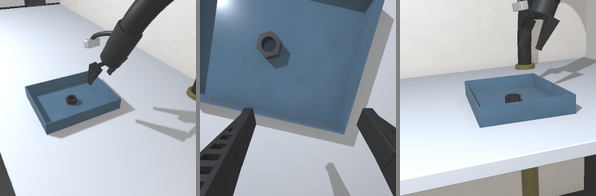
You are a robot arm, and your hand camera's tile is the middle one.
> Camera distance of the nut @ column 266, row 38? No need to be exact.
I'd estimate 21 centimeters.
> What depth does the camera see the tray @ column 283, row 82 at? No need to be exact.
About 24 centimeters from the camera.
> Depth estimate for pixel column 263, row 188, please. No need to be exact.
Pixel column 263, row 188 sits about 27 centimeters away.
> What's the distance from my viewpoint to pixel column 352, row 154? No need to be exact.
It's about 27 centimeters away.
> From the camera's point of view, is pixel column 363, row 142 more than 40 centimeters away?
Nope
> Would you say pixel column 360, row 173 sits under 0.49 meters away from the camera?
Yep
